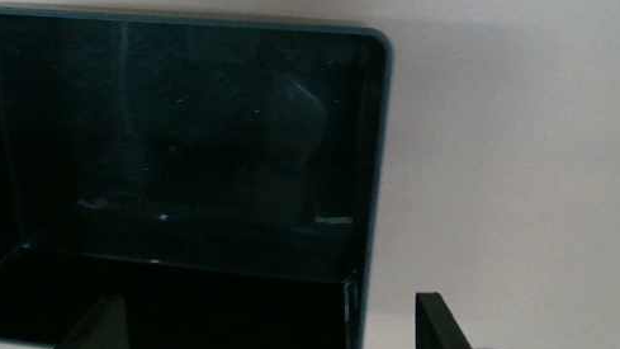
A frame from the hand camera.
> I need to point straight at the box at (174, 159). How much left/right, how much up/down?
Move 9.4 cm left and 0.1 cm up to align with the box at (174, 159).
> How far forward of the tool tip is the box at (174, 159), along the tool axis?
Roughly 24.5 cm ahead of the tips.
